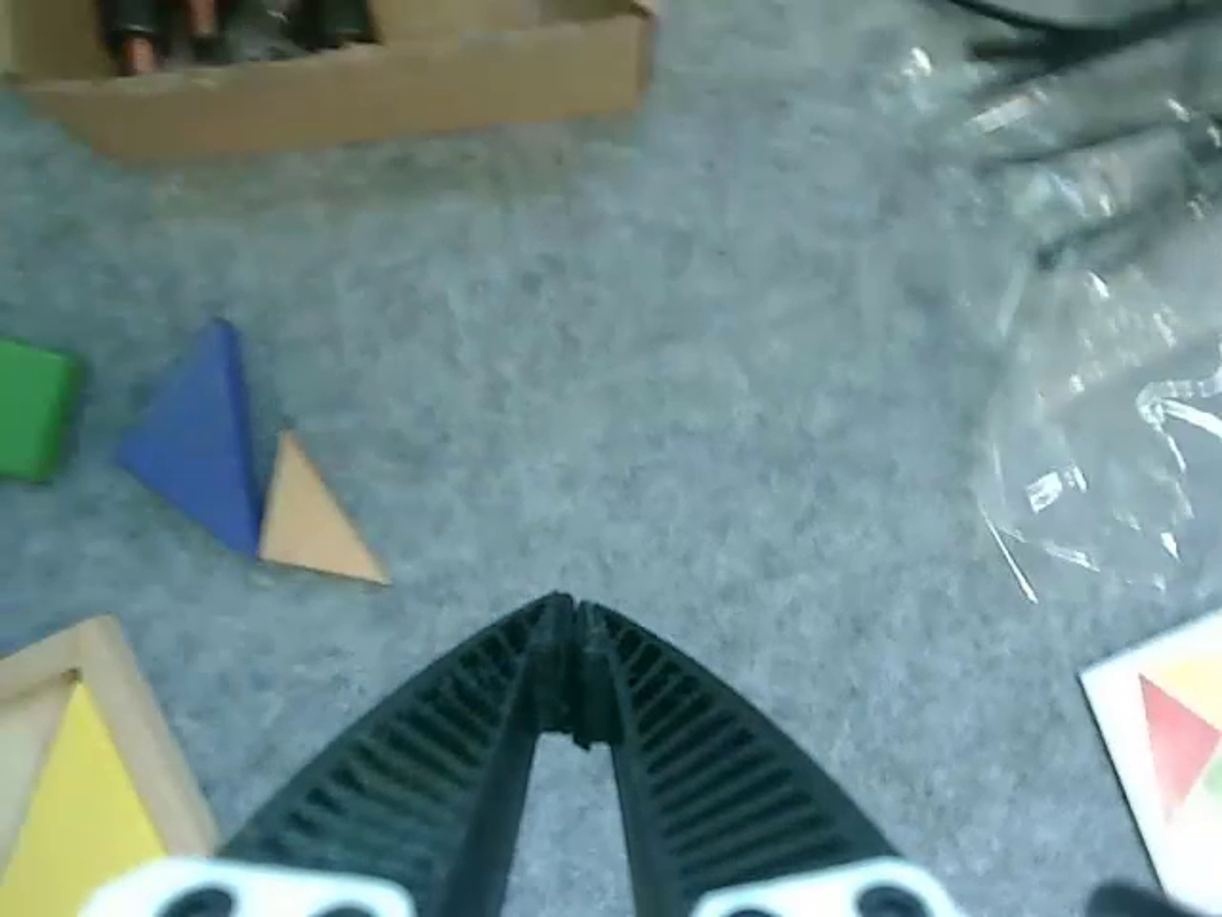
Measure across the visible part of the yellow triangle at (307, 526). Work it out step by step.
True size ≈ 2.5 cm
Edge pixels: (262, 556), (339, 506)
Apparent size = √((339 − 262)² + (556 − 506)²) = 92 px
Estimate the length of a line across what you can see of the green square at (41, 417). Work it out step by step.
True size ≈ 3.6 cm
Edge pixels: (41, 350), (41, 480)
Apparent size = 480 − 350 = 130 px
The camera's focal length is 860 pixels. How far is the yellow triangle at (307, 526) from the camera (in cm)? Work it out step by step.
Distance = focal length × true size ÷ apparent size = 860 × 2.5 ÷ 92 = 23.4 cm
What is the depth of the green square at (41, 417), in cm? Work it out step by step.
Distance = focal length × true size ÷ apparent size = 860 × 3.6 ÷ 130 = 23.8 cm
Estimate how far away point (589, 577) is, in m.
0.251
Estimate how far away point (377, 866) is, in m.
0.078
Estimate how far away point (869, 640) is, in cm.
25.3
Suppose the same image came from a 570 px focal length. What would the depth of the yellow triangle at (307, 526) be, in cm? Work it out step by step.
Distance = focal length × true size ÷ apparent size = 570 × 2.5 ÷ 92 = 15.5 cm
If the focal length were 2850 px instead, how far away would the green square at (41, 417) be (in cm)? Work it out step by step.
Distance = focal length × true size ÷ apparent size = 2850 × 3.6 ÷ 130 = 78.9 cm
